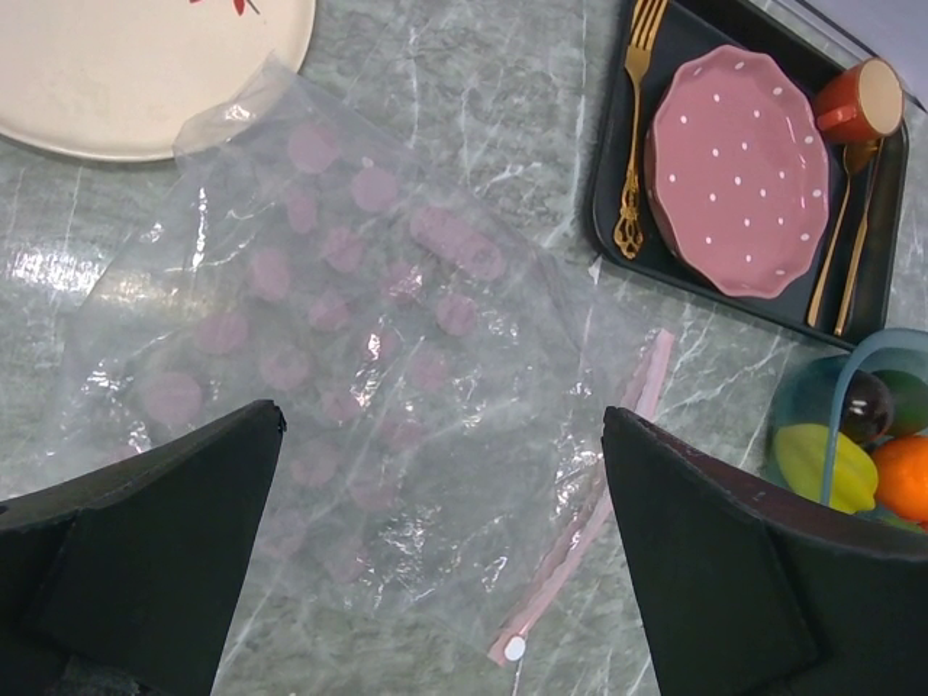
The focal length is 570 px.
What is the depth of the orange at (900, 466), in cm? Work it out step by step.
True size: about 6.8 cm
Endpoints: (900, 438), (900, 515)
Size in pixels = 515 - 438 = 77 px
Distance = focal length * true size / size in pixels = 570 * 6.8 / 77 = 50.3 cm
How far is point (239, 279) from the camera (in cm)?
30.8
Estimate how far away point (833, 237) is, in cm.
51.6
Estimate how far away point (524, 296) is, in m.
0.383
